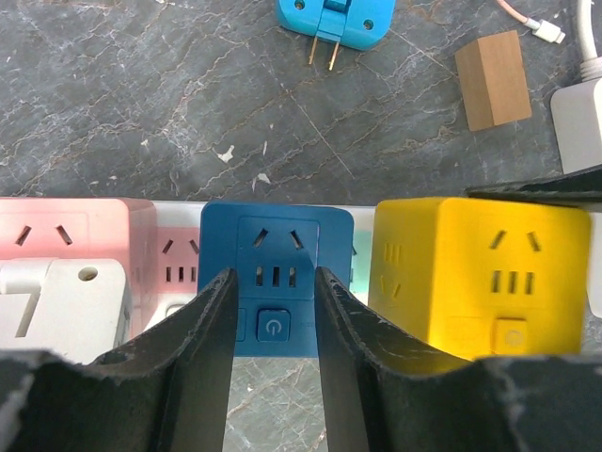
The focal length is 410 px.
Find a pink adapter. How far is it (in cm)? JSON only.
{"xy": [7, 228], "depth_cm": 14.1}
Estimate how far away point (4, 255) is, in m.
0.141
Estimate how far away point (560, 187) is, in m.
0.134
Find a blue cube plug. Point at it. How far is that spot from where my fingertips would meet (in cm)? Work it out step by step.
Where the fingertips would meet: at (273, 278), depth: about 14.9 cm
Blue cube plug: at (271, 240), depth: about 15.4 cm
Forward = object depth - fingertip depth = 15.4 - 14.9 = 0.5 cm
Right of the fingertips: about -0.1 cm
Down from the fingertips: about -1.4 cm
Straight-line distance = sqrt(forward^2 + right^2 + down^2) = sqrt(0.5^2 + (-0.1)^2 + (-1.4)^2) = 1.5 cm
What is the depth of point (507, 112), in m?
0.231
